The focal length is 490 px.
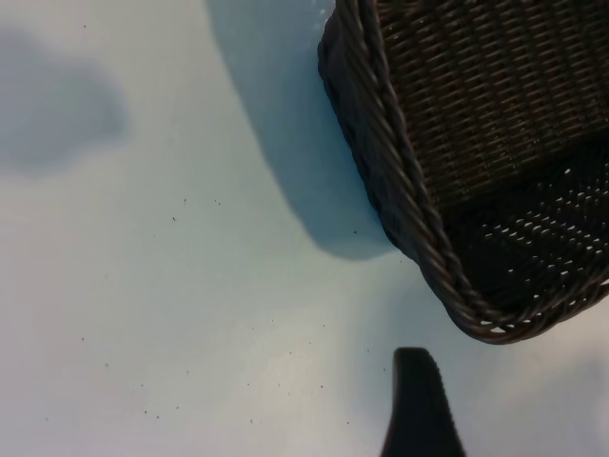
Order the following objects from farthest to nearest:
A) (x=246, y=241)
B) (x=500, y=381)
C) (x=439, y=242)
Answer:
(x=500, y=381) > (x=246, y=241) > (x=439, y=242)

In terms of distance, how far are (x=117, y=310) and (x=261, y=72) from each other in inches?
5.29

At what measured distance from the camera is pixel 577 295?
0.738 ft

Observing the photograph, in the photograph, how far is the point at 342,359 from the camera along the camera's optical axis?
0.911 feet

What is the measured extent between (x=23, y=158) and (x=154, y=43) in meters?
0.077

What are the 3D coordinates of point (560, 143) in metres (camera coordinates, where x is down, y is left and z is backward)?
(-0.045, -0.156, -0.310)

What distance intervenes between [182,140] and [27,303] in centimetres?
9.8

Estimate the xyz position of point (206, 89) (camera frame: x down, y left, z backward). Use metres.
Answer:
(-0.061, 0.050, -0.239)

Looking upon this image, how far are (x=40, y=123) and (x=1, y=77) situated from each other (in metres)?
0.022

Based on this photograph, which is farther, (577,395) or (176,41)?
(577,395)

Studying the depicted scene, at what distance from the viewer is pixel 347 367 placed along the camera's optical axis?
0.916 ft

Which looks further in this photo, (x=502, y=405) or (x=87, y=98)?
(x=502, y=405)

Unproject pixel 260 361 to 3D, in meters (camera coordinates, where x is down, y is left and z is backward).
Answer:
(0.076, 0.027, -0.259)

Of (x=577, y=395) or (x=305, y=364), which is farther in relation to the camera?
(x=577, y=395)

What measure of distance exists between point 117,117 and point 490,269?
193mm

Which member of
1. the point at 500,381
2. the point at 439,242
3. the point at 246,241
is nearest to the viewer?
the point at 439,242

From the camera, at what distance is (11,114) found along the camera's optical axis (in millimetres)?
208

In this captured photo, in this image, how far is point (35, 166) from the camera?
21.3 centimetres

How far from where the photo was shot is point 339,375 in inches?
10.93

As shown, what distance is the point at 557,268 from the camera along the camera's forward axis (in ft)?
0.783

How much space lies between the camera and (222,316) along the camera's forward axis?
24.9 centimetres

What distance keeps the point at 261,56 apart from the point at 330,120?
0.159ft

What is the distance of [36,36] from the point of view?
21.0 cm
